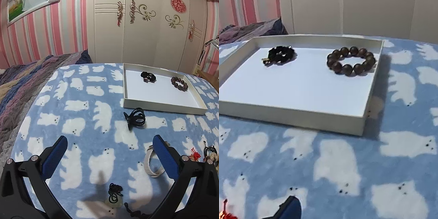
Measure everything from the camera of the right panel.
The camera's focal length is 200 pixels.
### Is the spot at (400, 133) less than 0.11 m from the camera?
No.

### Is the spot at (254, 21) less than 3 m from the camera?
Yes.

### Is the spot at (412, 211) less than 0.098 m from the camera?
No.

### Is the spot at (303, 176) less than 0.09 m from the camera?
No.

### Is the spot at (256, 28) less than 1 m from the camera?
No.

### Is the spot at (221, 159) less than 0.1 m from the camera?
No.

